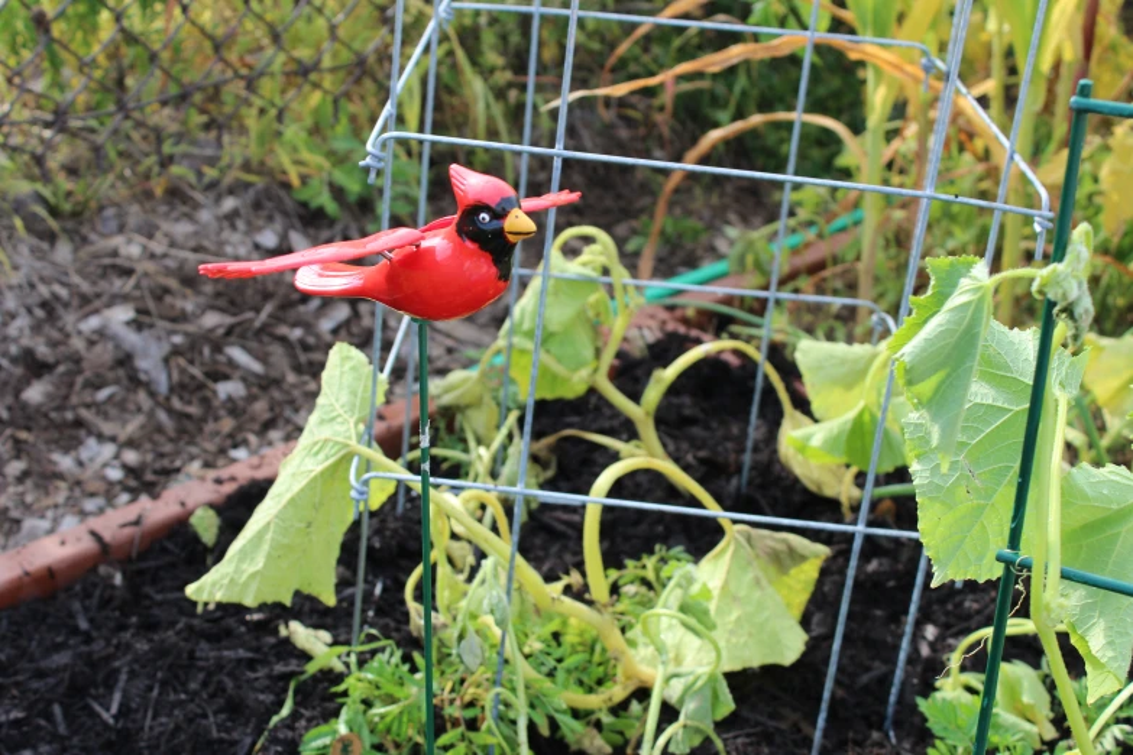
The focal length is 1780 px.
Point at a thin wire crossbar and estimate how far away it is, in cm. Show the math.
Location: (689, 167)
Opposite edges: (376, 143), (1048, 213)
Apparent size = √((1048 − 376)² + (213 − 143)²) = 676 px
Real size ≈ 34.4 cm
Distance from the camera = focal length × real size / apparent size = 1780 × 34.4 / 676 = 90.6 cm
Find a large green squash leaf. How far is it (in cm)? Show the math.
Location: (983, 454)
Opposite edges: (934, 585), (1032, 330)
Apparent size = √((1032 − 934)² + (585 − 330)²) = 273 px
Real size ≈ 12.6 cm
Distance from the camera = focal length × real size / apparent size = 1780 × 12.6 / 273 = 82.2 cm
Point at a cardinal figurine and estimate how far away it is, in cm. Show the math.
Location: (423, 255)
Opposite edges: (203, 272), (579, 197)
Apparent size = √((579 − 203)² + (272 − 197)²) = 383 px
Real size ≈ 17.1 cm
Distance from the camera = focal length × real size / apparent size = 1780 × 17.1 / 383 = 79.5 cm
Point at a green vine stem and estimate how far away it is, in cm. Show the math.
Location: (523, 567)
Opposite edges: (326, 437), (656, 677)
Apparent size = √((656 − 326)² + (677 − 437)²) = 408 px
Real size ≈ 23.3 cm
Distance from the camera = focal length × real size / apparent size = 1780 × 23.3 / 408 = 101.7 cm
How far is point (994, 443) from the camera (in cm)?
82.0
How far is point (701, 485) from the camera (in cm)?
131.7
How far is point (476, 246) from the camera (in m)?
0.792
